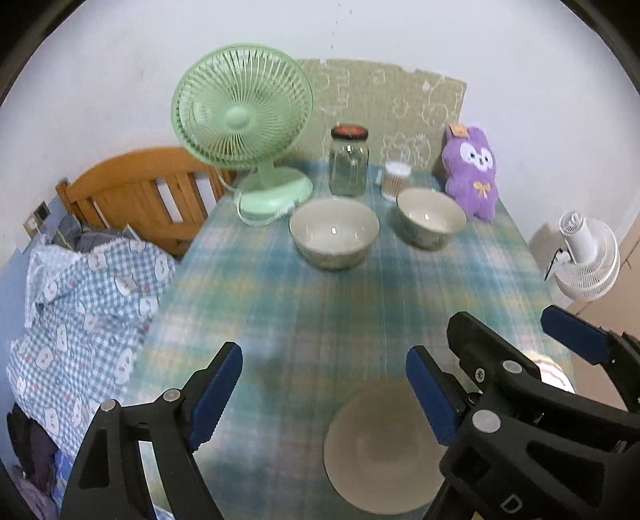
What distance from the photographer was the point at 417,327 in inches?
12.17

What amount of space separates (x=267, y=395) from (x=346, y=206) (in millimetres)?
290

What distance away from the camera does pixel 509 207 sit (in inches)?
22.48

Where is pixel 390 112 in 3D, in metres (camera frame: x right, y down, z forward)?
(0.151, -0.375, 0.442)

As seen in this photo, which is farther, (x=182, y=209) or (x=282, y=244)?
(x=182, y=209)

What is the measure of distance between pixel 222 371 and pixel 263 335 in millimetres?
224

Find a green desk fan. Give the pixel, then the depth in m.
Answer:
[240,120], 0.272 m

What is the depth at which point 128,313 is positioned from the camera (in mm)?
536

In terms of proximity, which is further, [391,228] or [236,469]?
[391,228]

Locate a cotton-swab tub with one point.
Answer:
(396,180)

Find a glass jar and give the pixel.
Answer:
(348, 164)

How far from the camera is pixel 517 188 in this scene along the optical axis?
1.683 ft

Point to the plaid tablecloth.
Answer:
[320,304]

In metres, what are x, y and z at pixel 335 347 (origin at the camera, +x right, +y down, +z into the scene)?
(0.016, 0.083, 0.295)

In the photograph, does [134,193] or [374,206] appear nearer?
[374,206]

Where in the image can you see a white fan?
(588, 260)

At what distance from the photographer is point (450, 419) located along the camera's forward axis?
0.201ft

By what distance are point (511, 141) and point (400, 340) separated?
1.934 feet

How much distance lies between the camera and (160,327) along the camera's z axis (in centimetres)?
30.6

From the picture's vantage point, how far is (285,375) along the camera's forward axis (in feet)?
0.896

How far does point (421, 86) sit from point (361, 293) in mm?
466

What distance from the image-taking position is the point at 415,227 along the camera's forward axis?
0.341 meters

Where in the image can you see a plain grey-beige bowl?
(380,444)
